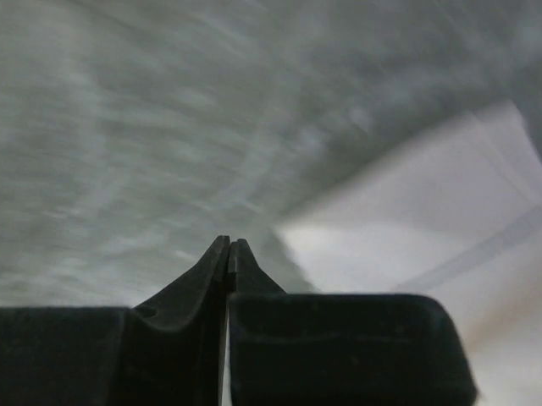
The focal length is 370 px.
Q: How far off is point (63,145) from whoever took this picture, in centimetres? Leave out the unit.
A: 23
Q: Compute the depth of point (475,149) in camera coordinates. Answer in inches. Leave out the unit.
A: 9
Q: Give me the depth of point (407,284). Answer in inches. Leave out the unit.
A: 10
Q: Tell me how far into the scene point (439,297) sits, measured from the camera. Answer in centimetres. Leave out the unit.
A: 24
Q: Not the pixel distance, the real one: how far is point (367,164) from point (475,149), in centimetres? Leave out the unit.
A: 7
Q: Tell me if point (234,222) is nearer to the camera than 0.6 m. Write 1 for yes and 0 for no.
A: 1
